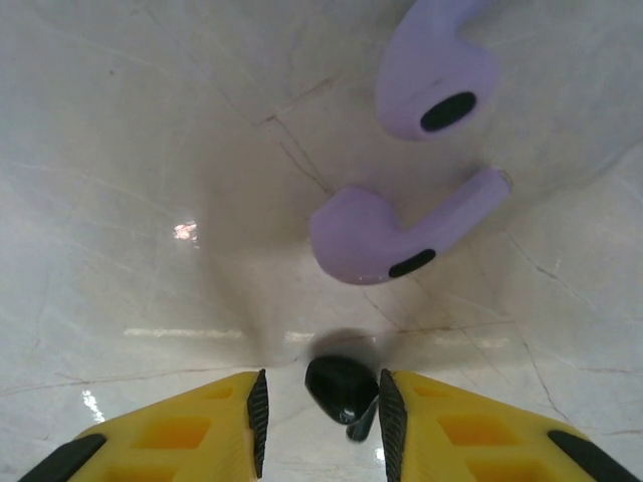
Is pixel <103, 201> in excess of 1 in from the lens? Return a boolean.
True
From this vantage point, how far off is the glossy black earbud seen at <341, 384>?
The camera is 4 in from the glossy black earbud seen at <341, 384>.
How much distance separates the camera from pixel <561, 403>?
Maybe 4 in.
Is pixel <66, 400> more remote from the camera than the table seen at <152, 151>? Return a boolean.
True
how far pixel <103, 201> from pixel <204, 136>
Looks like 1 in.
